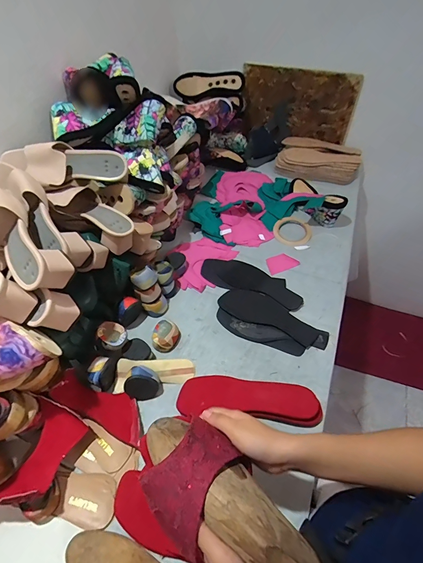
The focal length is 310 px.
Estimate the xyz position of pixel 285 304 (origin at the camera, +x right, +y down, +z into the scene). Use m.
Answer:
(0.168, 0.052, 0.707)

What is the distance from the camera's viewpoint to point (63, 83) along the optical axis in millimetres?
693

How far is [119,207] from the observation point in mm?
645

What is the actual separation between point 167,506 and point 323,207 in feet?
2.470

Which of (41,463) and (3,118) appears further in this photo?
(3,118)

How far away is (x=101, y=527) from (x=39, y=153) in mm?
637

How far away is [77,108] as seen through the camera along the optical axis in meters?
0.668

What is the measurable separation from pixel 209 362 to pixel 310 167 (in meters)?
0.751

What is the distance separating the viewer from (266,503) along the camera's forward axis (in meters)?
0.342

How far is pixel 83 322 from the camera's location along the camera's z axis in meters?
0.577

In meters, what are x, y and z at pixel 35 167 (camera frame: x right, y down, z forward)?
(-0.332, -0.215, 0.590)

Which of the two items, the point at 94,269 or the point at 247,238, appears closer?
the point at 94,269

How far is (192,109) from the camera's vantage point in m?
0.998

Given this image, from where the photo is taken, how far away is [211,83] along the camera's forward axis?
3.519 ft

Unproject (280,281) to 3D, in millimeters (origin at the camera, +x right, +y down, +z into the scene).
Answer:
(166, 0, 751)

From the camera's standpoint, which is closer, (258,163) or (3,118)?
(3,118)

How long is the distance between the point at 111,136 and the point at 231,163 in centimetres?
46.9

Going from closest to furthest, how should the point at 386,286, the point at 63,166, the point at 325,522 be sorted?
the point at 325,522, the point at 63,166, the point at 386,286

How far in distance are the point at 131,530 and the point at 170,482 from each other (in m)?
0.189

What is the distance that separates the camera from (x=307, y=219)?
91.8 cm

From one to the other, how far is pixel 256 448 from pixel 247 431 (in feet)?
0.065

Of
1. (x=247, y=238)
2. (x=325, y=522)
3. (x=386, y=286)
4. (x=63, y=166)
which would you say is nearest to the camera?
(x=325, y=522)

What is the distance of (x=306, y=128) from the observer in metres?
1.120
